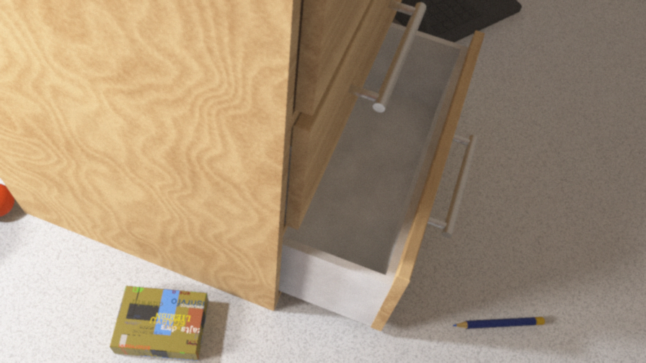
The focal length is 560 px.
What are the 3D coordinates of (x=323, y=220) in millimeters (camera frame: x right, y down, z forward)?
(0, 47, 678)

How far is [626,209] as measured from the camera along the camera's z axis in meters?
0.748

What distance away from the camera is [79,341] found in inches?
23.25

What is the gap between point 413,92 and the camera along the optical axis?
78.3 cm

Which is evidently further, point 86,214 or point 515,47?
point 515,47

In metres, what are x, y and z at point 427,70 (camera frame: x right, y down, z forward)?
(0.138, -0.146, 0.742)

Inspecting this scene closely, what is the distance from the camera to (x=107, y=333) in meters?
0.598

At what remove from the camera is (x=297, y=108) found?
1.179 ft

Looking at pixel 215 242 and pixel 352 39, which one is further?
pixel 215 242

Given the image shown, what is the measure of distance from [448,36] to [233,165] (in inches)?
22.79

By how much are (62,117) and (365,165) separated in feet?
1.267

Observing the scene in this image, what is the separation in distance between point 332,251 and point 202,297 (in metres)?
0.156

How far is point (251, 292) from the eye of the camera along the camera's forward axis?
0.606 metres

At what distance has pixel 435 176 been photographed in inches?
21.92

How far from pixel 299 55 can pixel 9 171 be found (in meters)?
0.401

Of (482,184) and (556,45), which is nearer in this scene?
(482,184)

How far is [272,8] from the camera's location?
0.903 feet

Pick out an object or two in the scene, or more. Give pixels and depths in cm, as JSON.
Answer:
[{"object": "box", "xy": [160, 323], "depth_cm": 58.2}, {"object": "pen", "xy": [501, 323], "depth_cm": 63.6}]
